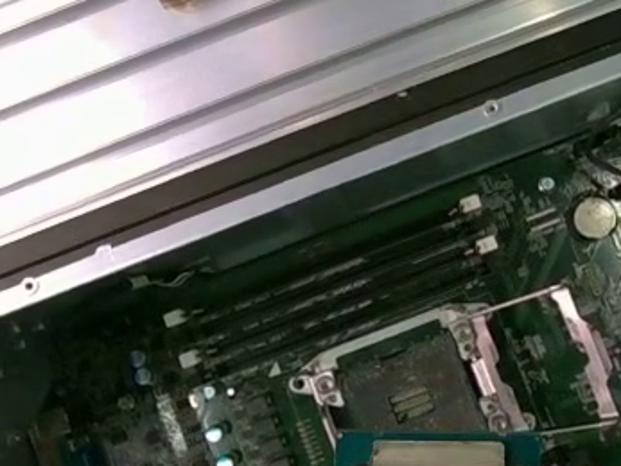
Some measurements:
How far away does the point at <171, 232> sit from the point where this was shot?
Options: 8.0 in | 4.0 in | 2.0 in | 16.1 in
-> 8.0 in
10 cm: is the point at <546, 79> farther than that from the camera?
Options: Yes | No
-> Yes
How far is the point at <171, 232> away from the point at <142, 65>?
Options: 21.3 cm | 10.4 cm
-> 21.3 cm
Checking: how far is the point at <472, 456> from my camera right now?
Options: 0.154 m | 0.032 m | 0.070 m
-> 0.154 m
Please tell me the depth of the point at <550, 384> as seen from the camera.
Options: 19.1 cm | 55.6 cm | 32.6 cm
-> 32.6 cm
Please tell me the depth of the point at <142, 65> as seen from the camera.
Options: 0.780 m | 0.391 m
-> 0.391 m
